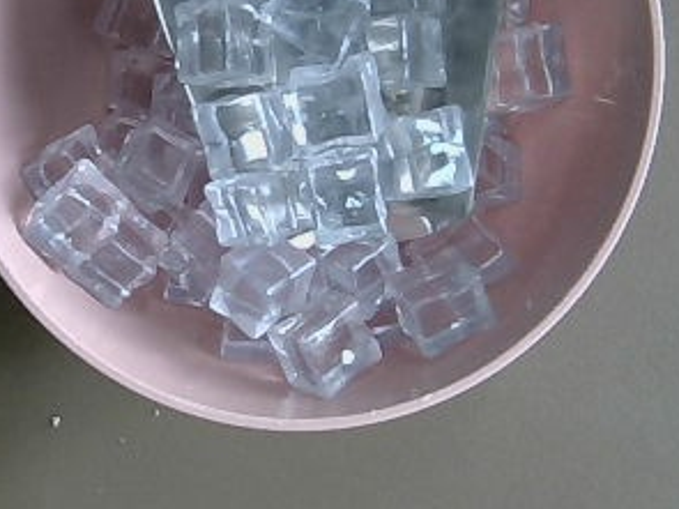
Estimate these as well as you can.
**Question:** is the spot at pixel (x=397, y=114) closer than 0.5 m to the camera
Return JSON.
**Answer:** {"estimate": true}

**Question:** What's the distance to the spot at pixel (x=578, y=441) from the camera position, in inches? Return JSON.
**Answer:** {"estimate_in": 16.0}

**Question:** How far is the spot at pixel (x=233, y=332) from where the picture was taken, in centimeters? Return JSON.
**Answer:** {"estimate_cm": 33.3}

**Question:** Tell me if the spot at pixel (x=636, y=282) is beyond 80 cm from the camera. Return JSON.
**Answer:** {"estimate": false}

